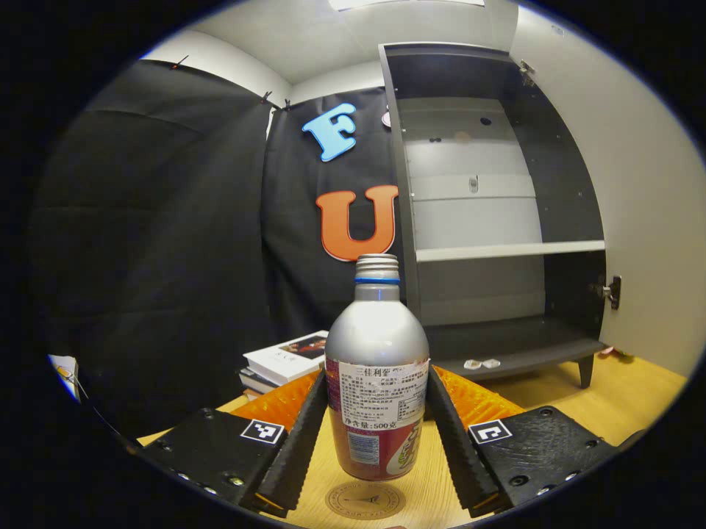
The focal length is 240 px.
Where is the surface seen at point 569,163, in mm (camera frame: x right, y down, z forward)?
(423, -238, 277)

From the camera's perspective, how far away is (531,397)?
294 millimetres

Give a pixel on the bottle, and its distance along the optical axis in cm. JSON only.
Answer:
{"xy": [376, 382], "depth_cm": 10.3}

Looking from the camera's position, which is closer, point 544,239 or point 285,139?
point 544,239

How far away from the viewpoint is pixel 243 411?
0.284 ft

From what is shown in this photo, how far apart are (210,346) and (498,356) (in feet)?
2.716

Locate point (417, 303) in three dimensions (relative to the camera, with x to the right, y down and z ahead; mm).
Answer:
(88, 61, 312)

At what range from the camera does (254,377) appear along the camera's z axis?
15.70 inches

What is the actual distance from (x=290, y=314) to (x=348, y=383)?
813 mm

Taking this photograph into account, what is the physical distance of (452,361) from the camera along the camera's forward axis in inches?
12.66

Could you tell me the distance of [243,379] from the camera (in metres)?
0.412

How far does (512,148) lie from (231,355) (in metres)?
1.191

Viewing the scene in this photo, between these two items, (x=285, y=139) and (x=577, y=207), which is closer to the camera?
(x=577, y=207)

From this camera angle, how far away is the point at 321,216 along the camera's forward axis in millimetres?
832

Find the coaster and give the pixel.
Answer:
[365,499]

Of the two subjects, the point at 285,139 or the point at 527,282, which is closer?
the point at 527,282

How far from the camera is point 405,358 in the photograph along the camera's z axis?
106 millimetres

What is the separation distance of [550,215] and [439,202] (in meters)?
0.292

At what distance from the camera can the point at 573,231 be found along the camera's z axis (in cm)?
32.1
